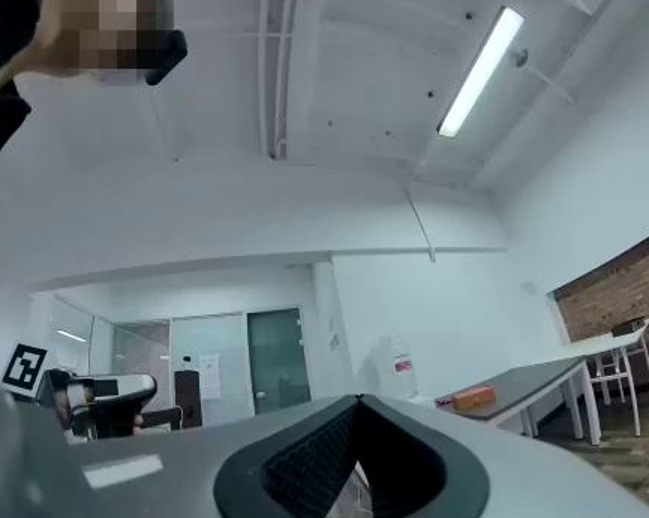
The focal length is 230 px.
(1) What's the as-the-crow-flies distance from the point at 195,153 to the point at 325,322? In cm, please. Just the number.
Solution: 229.6
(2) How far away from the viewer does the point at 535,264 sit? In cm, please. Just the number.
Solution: 185.0
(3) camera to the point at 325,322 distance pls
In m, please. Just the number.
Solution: 2.400
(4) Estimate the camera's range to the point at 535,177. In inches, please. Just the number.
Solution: 70.8
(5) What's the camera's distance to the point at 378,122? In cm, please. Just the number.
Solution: 206.6
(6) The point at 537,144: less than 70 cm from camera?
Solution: no
